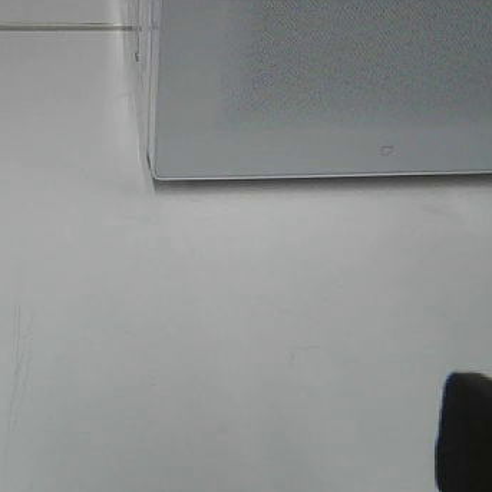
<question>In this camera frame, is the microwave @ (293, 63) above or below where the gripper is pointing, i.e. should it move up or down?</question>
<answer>up</answer>
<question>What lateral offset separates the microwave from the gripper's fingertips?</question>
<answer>right by 3.4 inches</answer>
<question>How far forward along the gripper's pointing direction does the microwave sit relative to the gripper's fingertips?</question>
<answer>14.7 inches</answer>
